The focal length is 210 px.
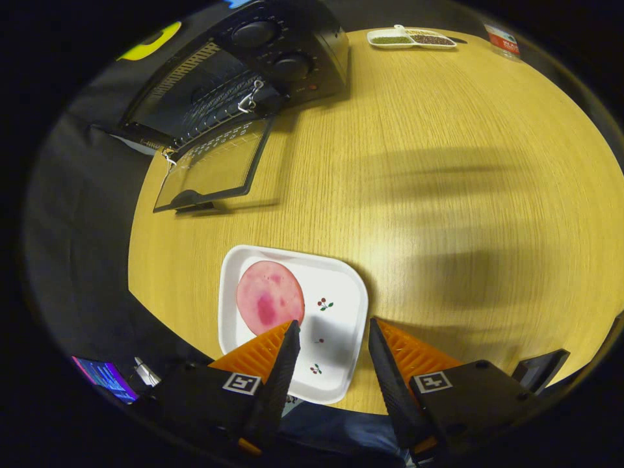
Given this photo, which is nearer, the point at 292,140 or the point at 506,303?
the point at 506,303

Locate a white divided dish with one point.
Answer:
[413, 39]

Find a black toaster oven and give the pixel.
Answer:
(253,71)

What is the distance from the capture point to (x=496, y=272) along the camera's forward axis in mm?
107

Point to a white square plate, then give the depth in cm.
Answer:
[341, 286], 16.5 cm

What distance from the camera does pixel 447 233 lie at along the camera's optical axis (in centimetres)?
13.1

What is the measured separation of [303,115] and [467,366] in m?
0.292

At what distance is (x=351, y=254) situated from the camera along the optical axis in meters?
0.168

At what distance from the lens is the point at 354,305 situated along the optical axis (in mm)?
157

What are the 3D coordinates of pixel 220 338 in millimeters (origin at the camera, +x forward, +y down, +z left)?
(200, 133, 108)

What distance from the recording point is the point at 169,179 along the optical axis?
30.1 cm

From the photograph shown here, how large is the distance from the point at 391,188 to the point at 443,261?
0.252 ft

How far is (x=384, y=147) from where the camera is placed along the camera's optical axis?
0.538 ft

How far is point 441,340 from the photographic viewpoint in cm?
12.0

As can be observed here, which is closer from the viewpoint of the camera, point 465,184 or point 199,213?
point 465,184

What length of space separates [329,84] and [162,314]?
0.551 m

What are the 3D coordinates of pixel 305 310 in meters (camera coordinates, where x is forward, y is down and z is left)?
(0.179, 0.078, 0.007)

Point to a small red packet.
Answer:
[504, 40]

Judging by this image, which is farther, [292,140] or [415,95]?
[292,140]

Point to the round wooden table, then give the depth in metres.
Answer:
[435, 195], 0.138 metres

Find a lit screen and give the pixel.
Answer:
(104, 377)

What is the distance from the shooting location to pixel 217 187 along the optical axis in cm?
19.8

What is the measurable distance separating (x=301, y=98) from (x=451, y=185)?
0.648 feet
